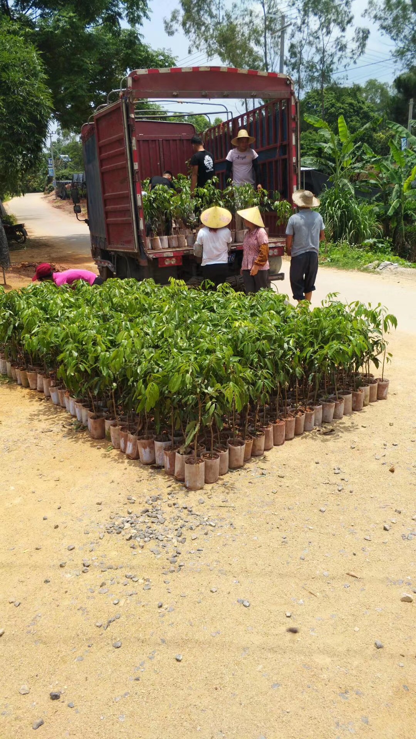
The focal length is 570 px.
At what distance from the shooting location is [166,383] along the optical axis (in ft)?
12.1

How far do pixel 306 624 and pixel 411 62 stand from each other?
43.0 m

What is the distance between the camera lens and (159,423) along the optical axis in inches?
153

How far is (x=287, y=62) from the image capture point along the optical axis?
35.5m

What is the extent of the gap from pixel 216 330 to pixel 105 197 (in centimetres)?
449

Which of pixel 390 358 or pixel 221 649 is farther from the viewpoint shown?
pixel 390 358

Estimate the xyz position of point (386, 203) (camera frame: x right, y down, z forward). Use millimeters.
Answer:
(4627, -4318, 14883)

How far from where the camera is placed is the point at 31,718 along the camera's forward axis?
2.14 meters

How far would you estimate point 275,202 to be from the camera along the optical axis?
7605 mm

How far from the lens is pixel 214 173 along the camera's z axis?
9531 millimetres

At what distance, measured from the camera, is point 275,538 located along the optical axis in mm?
3137

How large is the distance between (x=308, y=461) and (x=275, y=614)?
5.03 feet

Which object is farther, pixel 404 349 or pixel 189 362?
pixel 404 349

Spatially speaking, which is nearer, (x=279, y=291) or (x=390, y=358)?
(x=390, y=358)

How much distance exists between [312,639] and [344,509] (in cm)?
107

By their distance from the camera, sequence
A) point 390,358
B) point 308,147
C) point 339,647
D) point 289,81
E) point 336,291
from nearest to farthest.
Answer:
point 339,647 < point 390,358 < point 289,81 < point 336,291 < point 308,147

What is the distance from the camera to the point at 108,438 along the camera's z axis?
4426mm

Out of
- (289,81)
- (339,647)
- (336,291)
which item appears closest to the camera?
(339,647)

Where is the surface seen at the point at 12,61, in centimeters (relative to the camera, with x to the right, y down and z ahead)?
(-375, -591, 1101)

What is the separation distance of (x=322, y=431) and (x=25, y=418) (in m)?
2.50

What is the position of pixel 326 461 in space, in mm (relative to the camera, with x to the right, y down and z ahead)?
(821, 639, 3992)

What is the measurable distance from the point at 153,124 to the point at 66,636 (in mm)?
9201

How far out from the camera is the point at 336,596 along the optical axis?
8.82 ft
